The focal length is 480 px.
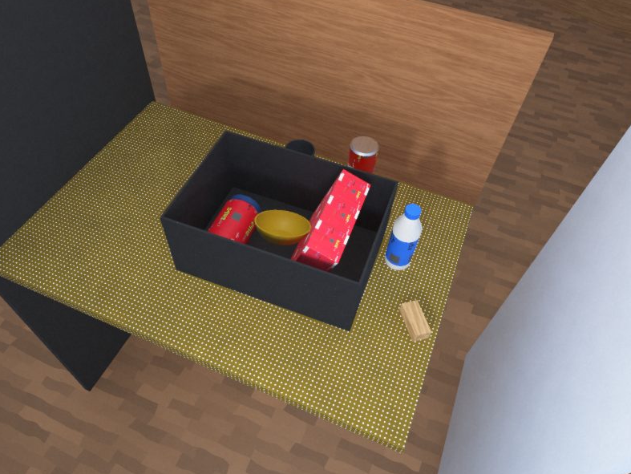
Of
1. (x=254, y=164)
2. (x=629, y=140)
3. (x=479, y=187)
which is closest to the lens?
(x=629, y=140)

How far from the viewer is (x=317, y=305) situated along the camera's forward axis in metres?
0.908

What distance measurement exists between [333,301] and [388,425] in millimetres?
233

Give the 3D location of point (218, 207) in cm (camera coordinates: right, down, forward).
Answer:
(-22.2, -6.8, 110.7)

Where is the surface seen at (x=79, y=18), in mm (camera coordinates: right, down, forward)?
(-491, -456, 1008)

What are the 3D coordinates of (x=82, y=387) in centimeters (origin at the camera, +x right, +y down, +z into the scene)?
(-74.9, 48.3, 155.6)

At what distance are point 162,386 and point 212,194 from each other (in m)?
0.822

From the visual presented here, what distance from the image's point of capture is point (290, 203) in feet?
3.683

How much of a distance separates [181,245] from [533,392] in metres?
0.709

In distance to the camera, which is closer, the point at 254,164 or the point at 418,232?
the point at 418,232

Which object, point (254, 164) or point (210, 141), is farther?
point (210, 141)

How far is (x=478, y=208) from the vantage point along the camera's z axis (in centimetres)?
211.8

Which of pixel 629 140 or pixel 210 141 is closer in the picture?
pixel 629 140

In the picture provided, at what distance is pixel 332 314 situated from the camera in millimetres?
915

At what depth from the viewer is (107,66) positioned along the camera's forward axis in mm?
1129

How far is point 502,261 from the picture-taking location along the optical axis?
195.0 centimetres

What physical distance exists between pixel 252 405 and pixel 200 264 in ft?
2.528

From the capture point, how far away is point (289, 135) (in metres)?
1.357

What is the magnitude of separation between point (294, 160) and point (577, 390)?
650 mm

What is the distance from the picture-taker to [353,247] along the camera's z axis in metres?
1.062

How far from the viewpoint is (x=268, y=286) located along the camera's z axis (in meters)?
0.922

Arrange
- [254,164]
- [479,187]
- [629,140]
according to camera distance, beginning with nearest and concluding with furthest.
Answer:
[629,140] < [254,164] < [479,187]

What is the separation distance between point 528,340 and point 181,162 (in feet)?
2.951
